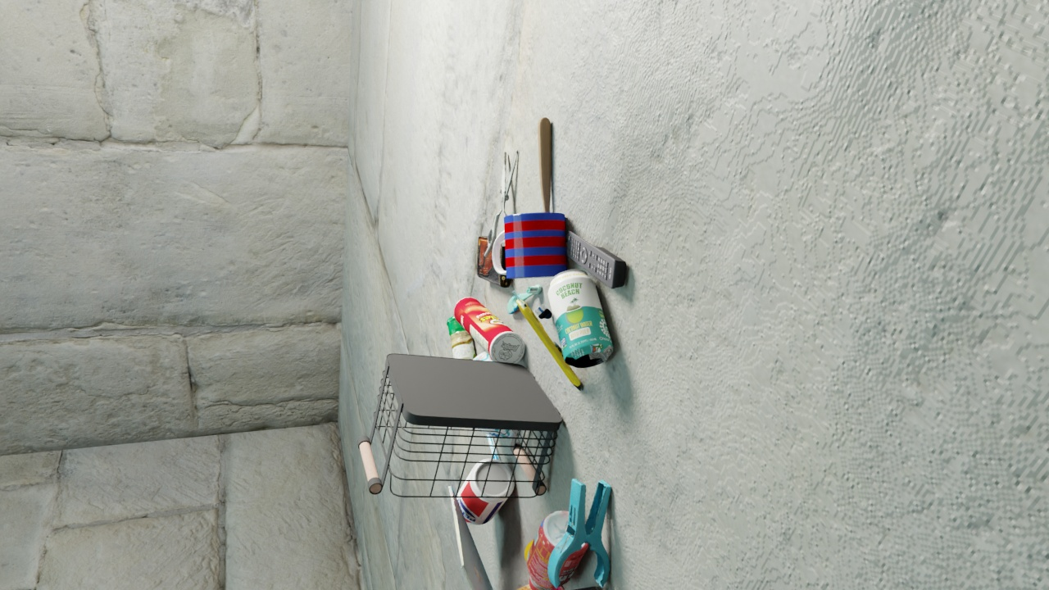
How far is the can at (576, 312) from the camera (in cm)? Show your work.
Opposite edges: (564, 271), (592, 366)
Physical size ≈ 11.0 cm
Apparent size = √((592 - 564)² + (366 - 271)²) = 99 px
Focal length ≈ 750 px
Depth = focal length · physical size / apparent size = 750 · 11.0 / 99 = 83.3 cm
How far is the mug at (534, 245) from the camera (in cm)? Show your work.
Opposite edges: (534, 213), (534, 277)
Physical size ≈ 7.9 cm
Apparent size = 277 - 213 = 64 px
Depth = focal length · physical size / apparent size = 750 · 7.9 / 64 = 92.6 cm
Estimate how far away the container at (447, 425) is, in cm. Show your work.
Opposite edges: (358, 441), (557, 440)
Physical size ≈ 26.2 cm
Apparent size = √((557 - 358)² + (441 - 440)²) = 199 px
Depth = focal length · physical size / apparent size = 750 · 26.2 / 199 = 98.7 cm
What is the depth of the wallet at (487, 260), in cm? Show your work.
Opposite edges: (494, 240), (494, 284)
Physical size ≈ 6.9 cm
Apparent size = 284 - 240 = 44 px
Depth = focal length · physical size / apparent size = 750 · 6.9 / 44 = 117.6 cm
